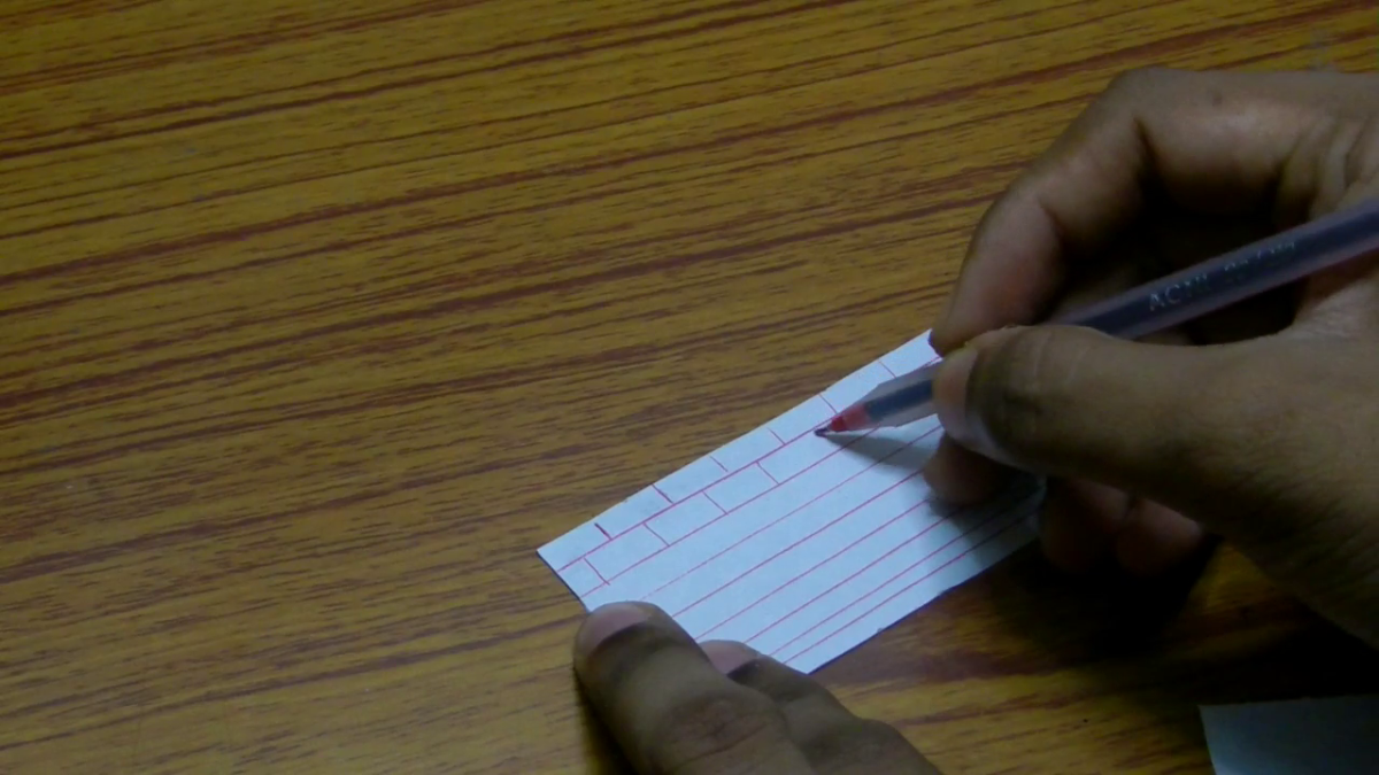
distance camera the lined paper at (795, 533)
Answer in a sentence.
Answer: The camera is 32 centimeters from the lined paper at (795, 533).
For this image, determine the depth of the surface at (1225, 276). Answer in a sentence.
Answer: I'd estimate 30 centimeters.
What's the depth of the surface at (167, 407) in this frame? Answer in a sentence.
Answer: I'd estimate 32 centimeters.
Given 66 centimeters, is the surface at (824, 35) nearer the camera than that?
Answer: yes
How far does the camera sit from the surface at (988, 249)? Tell me briefly.
Answer: Somewhere near 32 centimeters.
